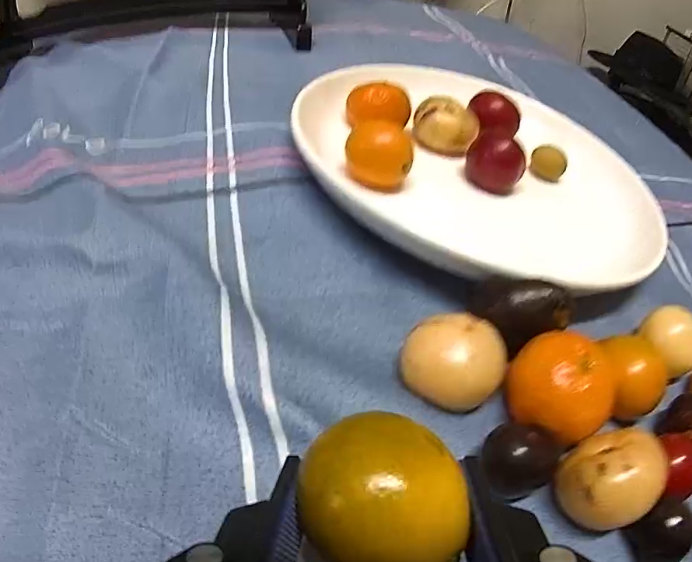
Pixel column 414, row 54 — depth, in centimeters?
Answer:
It's 48.3 centimeters away.
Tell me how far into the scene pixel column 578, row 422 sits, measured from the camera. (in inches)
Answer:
That's 6.1 inches.
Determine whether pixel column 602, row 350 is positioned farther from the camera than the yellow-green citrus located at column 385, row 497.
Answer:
yes
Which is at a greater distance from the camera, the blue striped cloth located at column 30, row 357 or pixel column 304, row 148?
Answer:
Looks like pixel column 304, row 148.
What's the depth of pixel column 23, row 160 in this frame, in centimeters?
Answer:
The camera is 25.6 centimeters from pixel column 23, row 160.
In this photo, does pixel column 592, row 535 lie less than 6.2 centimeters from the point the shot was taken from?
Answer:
no
